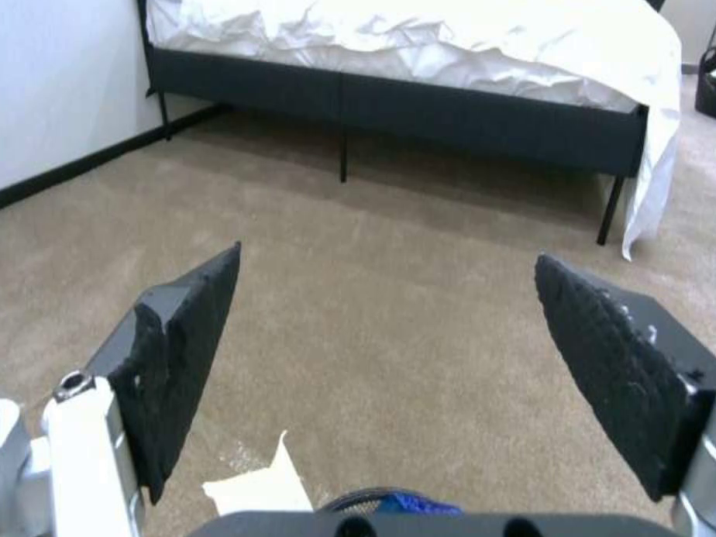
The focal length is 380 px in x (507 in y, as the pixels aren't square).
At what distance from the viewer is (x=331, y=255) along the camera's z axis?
118.8cm

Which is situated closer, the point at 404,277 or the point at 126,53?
the point at 404,277

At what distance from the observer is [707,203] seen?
5.138 ft

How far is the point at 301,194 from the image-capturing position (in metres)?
1.483

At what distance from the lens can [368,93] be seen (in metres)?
1.412

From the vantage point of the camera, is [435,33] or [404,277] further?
[435,33]

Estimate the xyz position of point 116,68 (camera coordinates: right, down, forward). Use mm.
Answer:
(-1039, -645, 1615)

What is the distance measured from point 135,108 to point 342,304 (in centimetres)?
134.3

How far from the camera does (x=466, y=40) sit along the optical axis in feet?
4.001

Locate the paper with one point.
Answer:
(258, 488)

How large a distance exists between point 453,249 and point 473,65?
18.03 inches

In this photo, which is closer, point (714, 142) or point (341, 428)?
point (341, 428)

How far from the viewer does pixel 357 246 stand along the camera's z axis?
4.033ft

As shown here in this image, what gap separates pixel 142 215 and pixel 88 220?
0.553 ft

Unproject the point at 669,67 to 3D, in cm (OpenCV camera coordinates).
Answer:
(88.3, -42.6, 106.3)

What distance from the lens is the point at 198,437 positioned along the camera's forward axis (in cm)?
73.2

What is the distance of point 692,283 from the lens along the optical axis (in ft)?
3.775

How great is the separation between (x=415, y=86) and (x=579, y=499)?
3.454 ft
